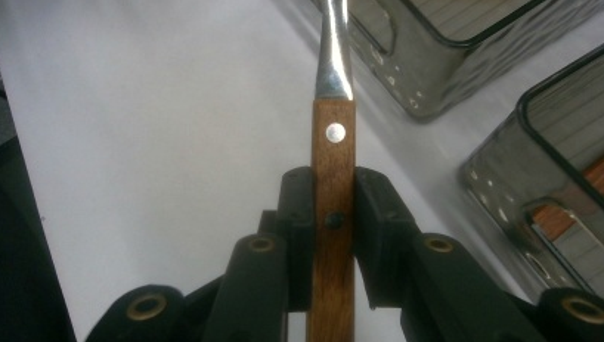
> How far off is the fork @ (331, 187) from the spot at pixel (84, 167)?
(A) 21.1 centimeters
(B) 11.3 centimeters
(A) 21.1 centimeters
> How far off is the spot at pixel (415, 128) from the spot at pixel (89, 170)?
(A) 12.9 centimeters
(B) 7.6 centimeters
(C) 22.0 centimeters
(C) 22.0 centimeters
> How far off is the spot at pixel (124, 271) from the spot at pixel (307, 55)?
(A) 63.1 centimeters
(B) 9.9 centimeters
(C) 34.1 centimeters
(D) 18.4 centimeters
(D) 18.4 centimeters
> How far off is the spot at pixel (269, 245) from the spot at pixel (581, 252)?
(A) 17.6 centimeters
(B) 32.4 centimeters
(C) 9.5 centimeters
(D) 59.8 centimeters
(A) 17.6 centimeters
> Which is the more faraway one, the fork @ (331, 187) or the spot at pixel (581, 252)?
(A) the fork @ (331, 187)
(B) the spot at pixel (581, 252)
(B) the spot at pixel (581, 252)
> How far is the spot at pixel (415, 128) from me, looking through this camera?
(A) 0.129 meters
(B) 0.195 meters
(B) 0.195 meters
